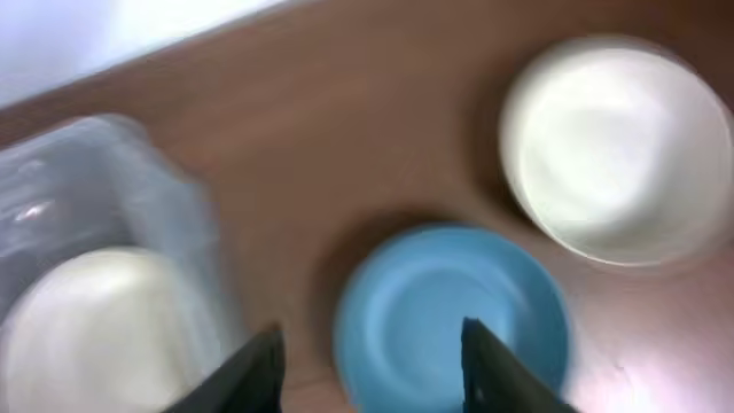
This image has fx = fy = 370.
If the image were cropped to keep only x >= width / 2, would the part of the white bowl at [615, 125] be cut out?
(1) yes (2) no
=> (2) no
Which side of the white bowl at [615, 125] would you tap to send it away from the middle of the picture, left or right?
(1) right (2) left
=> (2) left
